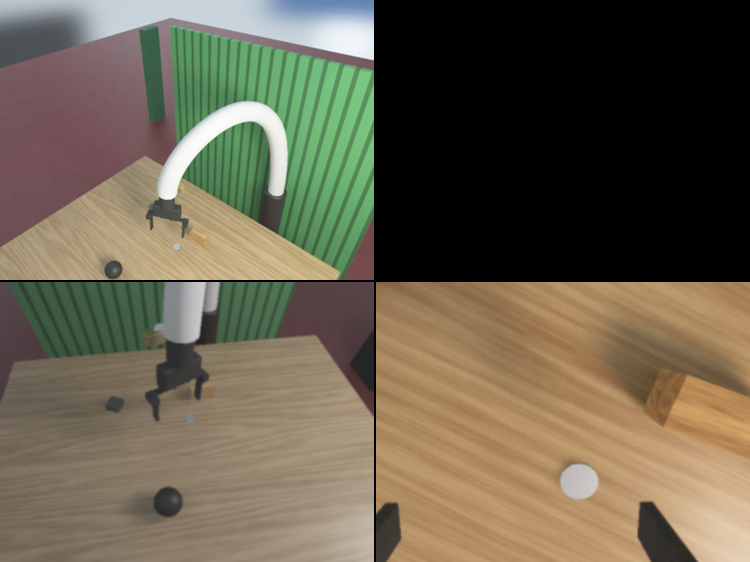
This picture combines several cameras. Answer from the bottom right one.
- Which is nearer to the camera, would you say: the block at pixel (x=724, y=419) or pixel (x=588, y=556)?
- The block at pixel (x=724, y=419) is the nearer one.
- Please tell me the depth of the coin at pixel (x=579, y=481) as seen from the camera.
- Estimated at 199 millimetres.
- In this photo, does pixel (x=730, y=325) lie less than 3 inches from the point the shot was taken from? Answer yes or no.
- No.
